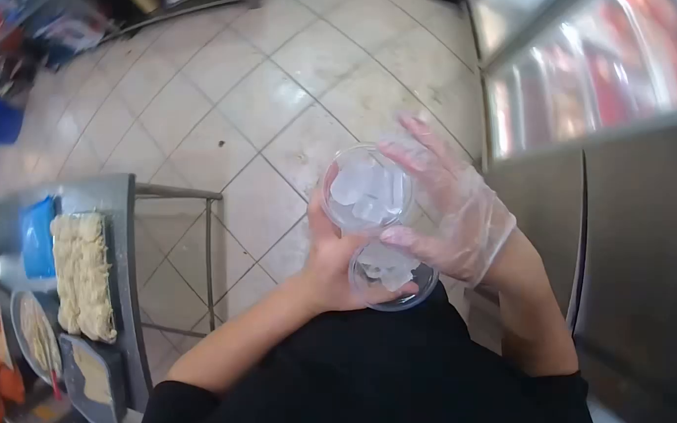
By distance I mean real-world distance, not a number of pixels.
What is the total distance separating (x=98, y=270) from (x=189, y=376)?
0.584 metres

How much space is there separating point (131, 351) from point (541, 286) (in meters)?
1.010

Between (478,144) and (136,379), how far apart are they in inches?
71.65

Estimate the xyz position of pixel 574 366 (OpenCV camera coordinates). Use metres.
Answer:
(0.309, 0.187, 0.261)

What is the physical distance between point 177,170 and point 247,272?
0.718 m

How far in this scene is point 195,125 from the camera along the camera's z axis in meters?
1.546

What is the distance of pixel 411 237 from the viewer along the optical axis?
264 mm

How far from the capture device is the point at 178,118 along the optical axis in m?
1.540

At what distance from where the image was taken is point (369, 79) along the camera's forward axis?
1.511 metres

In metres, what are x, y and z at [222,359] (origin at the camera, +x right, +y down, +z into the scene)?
(-0.149, 0.185, 0.331)

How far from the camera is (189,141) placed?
155.5cm

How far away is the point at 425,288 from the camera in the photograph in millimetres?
298

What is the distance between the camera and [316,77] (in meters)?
1.517

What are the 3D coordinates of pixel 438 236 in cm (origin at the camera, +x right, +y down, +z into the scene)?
(8.8, 2.1, 25.5)

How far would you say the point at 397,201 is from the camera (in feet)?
0.946

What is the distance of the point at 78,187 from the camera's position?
1609 millimetres
